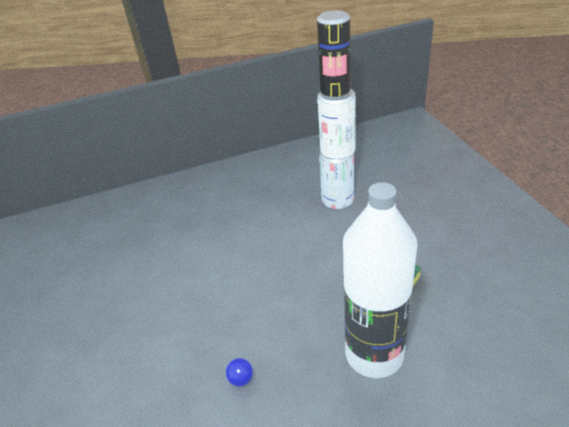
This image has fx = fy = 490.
The photo places the spot at pixel (315, 112) at a depth of 119 cm.
The photo places the can seen at (337, 181) at a depth of 95 cm.
The photo places the spot at pixel (150, 65) at a depth of 214 cm.
The photo places the ball seen at (239, 372) at a depth of 70 cm.
The photo places the spot at pixel (332, 325) at a depth of 79 cm.
